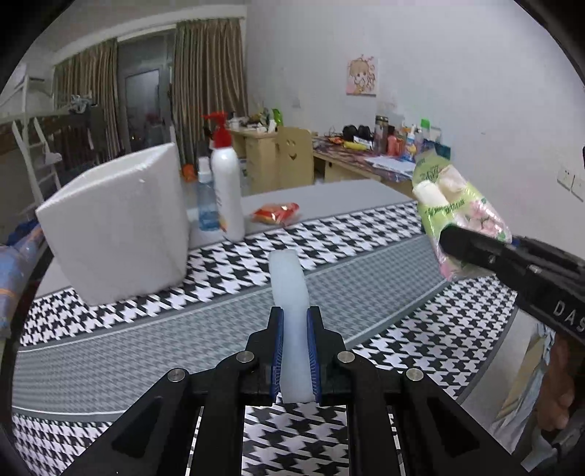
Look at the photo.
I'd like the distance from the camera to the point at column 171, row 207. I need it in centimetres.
Approximately 24.1 cm.
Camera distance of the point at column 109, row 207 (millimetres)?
Roughly 169 mm from the viewpoint.
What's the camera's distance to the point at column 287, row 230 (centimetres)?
Looks like 38.3 cm.
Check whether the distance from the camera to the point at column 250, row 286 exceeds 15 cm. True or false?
True.
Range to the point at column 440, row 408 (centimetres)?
5.0 cm.
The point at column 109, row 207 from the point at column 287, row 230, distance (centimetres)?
roughly 27.8 cm
